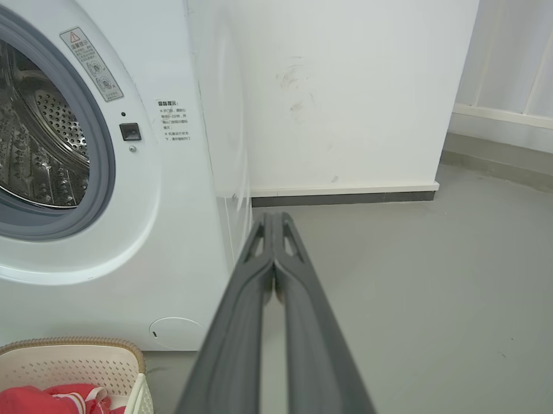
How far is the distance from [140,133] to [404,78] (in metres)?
0.837

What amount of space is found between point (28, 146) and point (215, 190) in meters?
0.622

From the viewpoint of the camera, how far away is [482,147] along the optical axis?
1.391 m

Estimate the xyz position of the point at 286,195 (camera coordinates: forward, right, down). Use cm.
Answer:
(107.8, 3.8, -4.4)

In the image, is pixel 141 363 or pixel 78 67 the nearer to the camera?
pixel 78 67

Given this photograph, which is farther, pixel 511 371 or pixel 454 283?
pixel 454 283

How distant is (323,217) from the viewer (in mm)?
1033

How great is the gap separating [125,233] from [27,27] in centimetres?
28.5

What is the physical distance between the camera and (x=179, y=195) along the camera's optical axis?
0.382 metres

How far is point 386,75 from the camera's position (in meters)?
0.877

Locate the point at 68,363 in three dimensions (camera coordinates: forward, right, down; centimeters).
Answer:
(48.8, -36.8, 27.8)

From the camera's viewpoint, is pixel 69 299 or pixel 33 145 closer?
pixel 69 299

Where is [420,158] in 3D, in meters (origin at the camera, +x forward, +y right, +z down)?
(1.020, 0.515, -0.175)

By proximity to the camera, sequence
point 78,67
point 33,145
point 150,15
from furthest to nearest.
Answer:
1. point 33,145
2. point 78,67
3. point 150,15

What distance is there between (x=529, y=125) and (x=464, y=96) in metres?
0.327

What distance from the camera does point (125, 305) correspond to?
50.1cm

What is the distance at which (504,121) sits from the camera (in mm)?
1389

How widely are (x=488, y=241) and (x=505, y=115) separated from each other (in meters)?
0.809

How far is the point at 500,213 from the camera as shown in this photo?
101.5 cm

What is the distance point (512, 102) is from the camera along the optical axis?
130.0 cm

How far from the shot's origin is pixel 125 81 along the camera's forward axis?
322 millimetres

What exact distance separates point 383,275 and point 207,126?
64.1cm

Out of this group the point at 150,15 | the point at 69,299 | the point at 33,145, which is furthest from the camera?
the point at 33,145
